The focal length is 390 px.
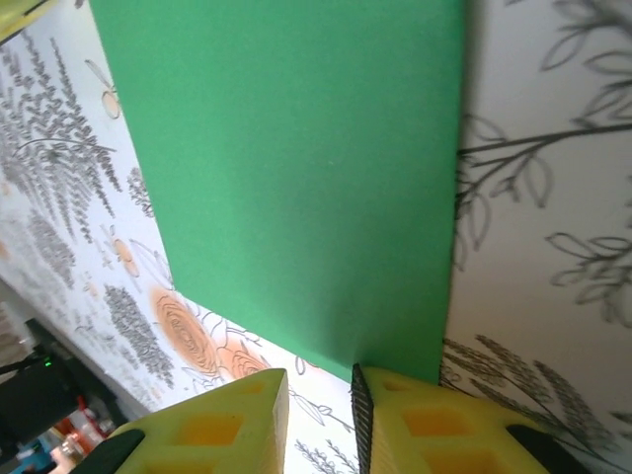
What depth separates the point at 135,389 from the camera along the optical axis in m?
0.262

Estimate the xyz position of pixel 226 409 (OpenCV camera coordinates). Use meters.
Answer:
(-0.017, 0.031, 0.070)

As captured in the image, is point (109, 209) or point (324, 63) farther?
point (109, 209)

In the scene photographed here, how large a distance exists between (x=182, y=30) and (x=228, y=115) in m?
0.019

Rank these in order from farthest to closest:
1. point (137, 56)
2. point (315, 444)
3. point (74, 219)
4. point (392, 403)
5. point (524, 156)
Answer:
point (74, 219), point (315, 444), point (137, 56), point (392, 403), point (524, 156)

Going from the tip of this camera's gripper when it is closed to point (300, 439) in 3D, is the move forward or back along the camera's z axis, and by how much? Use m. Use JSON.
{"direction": "forward", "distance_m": 0.038}

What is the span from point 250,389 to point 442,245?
4.7cm

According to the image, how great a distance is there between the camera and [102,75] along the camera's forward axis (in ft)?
0.355

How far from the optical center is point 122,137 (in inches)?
4.58

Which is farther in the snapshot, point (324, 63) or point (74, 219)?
point (74, 219)

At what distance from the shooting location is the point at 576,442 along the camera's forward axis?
0.064 m

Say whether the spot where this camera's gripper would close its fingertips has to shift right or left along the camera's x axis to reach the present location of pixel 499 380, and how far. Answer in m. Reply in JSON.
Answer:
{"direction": "right", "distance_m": 0.031}

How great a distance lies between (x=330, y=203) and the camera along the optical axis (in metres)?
0.075

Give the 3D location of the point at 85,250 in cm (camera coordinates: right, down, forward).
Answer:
(-11.7, 0.7, 19.2)

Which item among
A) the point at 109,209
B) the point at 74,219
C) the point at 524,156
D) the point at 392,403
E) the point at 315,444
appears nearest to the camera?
the point at 524,156

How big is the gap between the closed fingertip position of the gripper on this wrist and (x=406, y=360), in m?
0.023

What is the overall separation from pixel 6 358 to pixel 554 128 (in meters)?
0.812

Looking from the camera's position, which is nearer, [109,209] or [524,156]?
[524,156]

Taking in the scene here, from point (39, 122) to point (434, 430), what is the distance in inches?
7.06

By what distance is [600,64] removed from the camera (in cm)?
4.1

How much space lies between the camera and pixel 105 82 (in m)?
0.109

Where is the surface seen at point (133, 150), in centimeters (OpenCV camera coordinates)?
(-5.6, -2.6, 11.5)

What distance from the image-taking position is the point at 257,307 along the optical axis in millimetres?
110

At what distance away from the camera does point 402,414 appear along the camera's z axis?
0.223ft

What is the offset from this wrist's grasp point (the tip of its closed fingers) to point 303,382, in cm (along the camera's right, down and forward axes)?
(-0.6, 0.7, 1.9)

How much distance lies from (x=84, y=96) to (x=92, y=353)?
25.4cm
